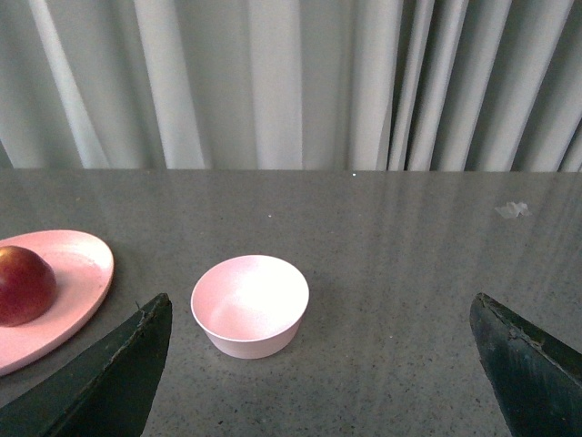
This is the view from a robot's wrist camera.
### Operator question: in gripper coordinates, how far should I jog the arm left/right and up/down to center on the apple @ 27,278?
left 286 mm, down 170 mm

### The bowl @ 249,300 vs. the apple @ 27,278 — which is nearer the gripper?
the bowl

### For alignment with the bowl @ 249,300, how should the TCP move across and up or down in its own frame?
left 57 mm, down 221 mm

